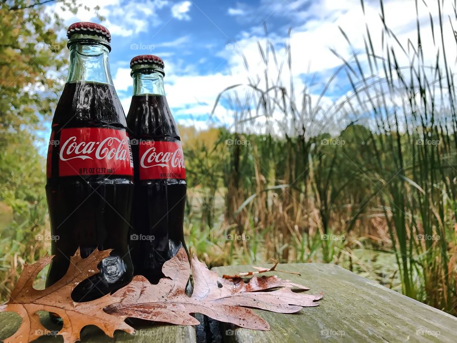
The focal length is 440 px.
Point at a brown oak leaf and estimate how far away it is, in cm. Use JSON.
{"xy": [206, 296], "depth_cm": 28.9}
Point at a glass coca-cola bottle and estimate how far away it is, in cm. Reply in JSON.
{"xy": [90, 167], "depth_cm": 29.5}
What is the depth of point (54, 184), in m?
0.299
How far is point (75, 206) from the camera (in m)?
0.295
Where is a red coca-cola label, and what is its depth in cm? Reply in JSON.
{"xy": [94, 152], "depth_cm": 29.7}
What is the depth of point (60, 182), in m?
0.297
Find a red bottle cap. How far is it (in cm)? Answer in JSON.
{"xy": [88, 29], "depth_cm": 30.5}
